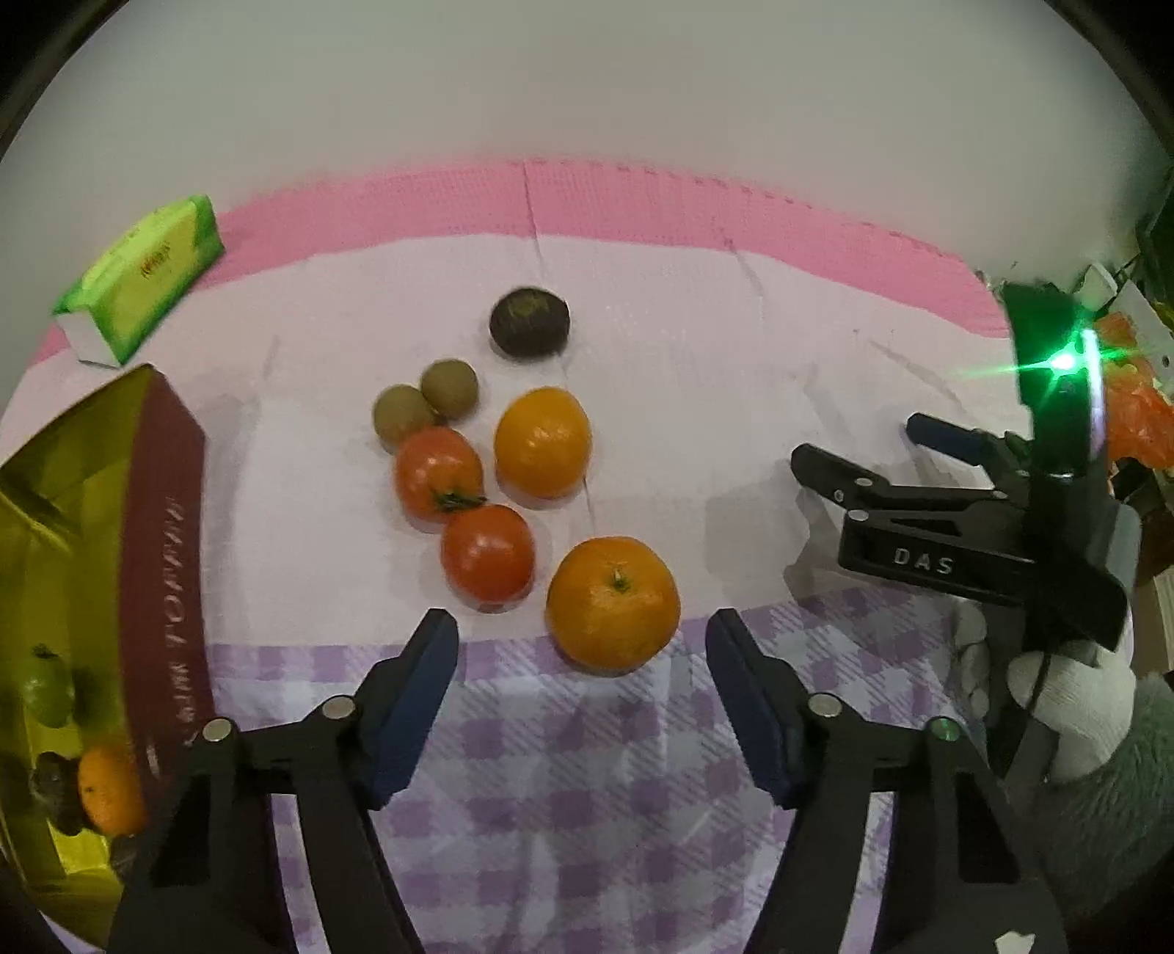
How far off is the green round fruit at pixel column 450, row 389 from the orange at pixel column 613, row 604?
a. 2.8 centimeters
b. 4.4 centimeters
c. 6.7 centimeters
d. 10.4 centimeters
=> d
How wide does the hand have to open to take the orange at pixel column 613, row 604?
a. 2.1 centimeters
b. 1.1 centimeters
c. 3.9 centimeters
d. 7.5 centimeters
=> c
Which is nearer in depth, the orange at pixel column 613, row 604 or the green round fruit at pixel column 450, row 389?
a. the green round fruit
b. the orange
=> b
